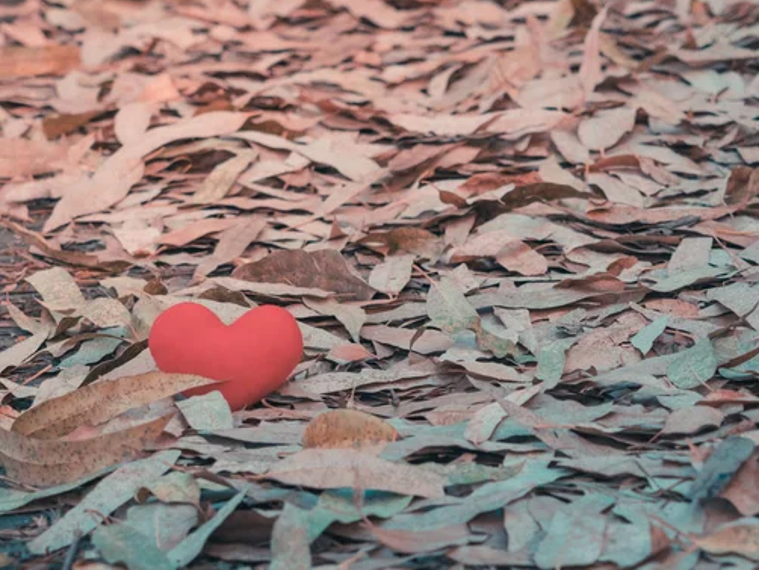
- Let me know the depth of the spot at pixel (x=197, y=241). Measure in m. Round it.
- 1.11 m
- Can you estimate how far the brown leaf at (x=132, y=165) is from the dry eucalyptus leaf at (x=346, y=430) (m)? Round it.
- 0.45 m
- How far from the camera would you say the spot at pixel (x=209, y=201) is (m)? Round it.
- 1.16 m
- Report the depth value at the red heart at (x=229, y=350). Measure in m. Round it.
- 0.87 m
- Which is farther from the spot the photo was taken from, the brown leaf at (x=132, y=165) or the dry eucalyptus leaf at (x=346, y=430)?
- the brown leaf
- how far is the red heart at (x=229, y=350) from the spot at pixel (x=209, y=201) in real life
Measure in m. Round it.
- 0.31 m
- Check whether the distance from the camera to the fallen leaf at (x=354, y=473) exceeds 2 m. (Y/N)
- N
